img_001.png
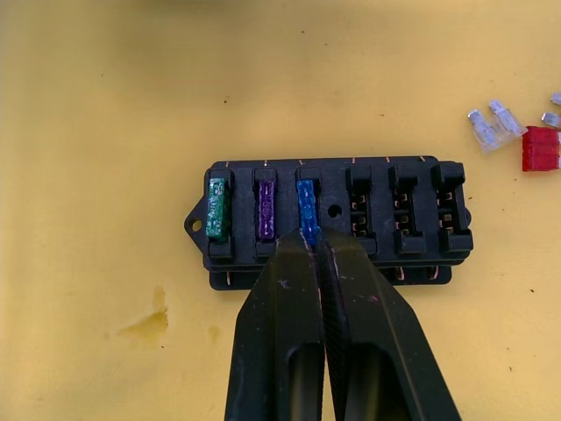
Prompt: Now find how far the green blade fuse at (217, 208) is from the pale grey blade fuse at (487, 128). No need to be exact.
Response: The distance is about 13 centimetres.

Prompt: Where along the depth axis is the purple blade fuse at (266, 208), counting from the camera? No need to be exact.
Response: It's about 13 centimetres away.

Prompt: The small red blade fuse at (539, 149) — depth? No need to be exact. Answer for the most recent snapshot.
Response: The small red blade fuse at (539, 149) sits about 15 centimetres away.

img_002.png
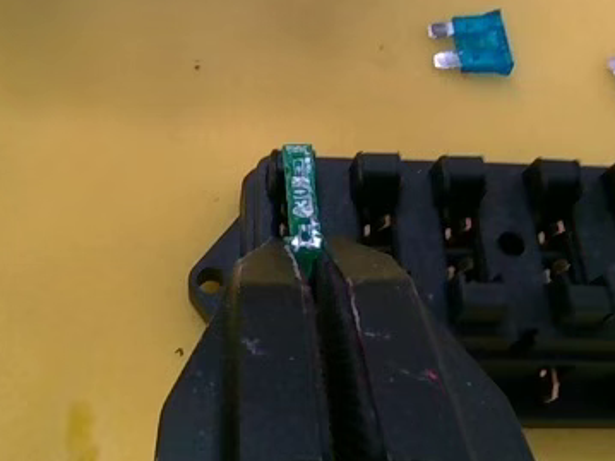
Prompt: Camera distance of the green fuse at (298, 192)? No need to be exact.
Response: Roughly 11 centimetres from the viewpoint.

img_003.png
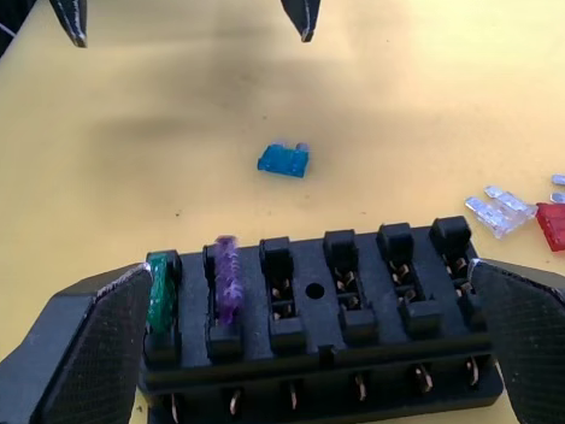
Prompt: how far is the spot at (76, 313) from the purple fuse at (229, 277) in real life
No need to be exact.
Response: I get 6 centimetres.

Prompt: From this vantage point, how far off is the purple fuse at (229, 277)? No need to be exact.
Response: Estimated at 13 centimetres.

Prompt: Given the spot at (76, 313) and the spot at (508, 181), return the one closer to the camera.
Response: The spot at (76, 313) is nearer the lens.

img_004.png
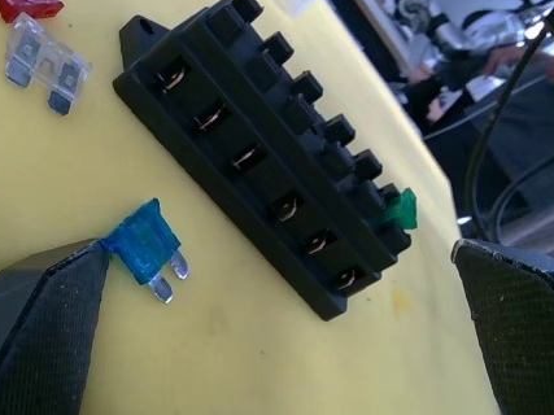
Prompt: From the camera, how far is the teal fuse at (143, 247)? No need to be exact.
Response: Maybe 10 centimetres.

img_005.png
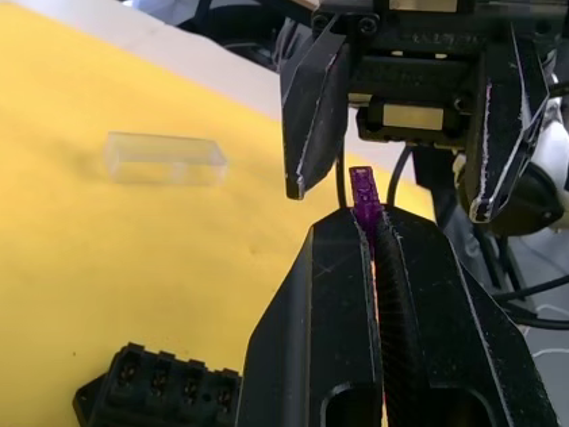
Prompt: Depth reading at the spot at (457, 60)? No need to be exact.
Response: Roughly 16 centimetres from the viewpoint.

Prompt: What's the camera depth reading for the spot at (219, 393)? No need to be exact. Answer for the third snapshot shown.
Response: The spot at (219, 393) sits about 13 centimetres away.

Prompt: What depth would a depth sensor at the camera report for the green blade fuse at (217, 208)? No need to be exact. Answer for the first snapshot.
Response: Looks like 13 centimetres.

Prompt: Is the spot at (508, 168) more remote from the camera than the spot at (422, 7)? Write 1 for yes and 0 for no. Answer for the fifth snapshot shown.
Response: 0

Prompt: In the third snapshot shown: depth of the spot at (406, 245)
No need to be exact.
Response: It's 14 centimetres away.

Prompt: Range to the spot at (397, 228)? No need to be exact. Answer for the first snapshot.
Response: I'd say 14 centimetres.

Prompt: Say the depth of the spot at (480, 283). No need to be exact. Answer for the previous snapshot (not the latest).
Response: It's about 10 centimetres away.

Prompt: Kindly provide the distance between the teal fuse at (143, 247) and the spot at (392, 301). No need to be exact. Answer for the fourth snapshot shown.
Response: 14 centimetres

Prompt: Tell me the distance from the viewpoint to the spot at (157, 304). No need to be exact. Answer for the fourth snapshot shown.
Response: Around 10 centimetres.

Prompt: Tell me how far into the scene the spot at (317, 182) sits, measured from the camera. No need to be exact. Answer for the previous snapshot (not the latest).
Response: Approximately 15 centimetres.

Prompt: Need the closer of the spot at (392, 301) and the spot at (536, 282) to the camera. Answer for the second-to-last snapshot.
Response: Should be the spot at (536, 282).

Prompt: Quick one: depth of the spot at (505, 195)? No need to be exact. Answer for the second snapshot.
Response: 14 centimetres, roughly.

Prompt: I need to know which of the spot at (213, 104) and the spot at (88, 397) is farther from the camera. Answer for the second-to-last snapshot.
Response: The spot at (213, 104) is more distant.

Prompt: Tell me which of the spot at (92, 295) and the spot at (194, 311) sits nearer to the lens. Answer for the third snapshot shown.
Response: The spot at (92, 295) sits closer.

